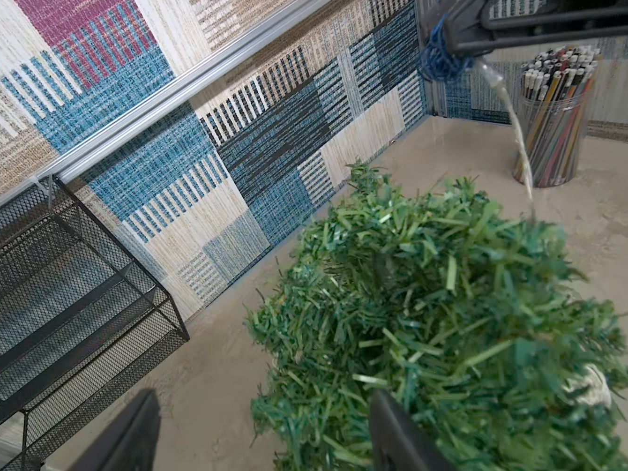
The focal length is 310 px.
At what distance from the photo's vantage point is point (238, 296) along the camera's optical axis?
25.83 inches

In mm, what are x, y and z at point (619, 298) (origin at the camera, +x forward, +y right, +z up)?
(455, 368, -72)

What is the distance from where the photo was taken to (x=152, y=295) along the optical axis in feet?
1.83

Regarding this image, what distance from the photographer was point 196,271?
0.64 meters

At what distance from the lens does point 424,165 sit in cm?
74.7

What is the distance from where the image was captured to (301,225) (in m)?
0.74

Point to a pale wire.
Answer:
(517, 132)

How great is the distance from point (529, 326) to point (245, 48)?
512 millimetres

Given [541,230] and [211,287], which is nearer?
[541,230]

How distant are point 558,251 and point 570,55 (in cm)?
48.9

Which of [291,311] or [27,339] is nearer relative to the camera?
[291,311]

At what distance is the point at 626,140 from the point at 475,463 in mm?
708

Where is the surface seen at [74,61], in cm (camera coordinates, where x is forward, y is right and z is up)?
(38.7, -33.5, 22.9)

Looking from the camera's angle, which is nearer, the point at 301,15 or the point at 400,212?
the point at 400,212

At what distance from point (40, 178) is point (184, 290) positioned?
1.108ft

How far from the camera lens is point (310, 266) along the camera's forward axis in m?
0.16

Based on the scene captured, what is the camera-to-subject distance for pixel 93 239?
0.47 m

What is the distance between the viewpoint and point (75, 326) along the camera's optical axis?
0.51 meters
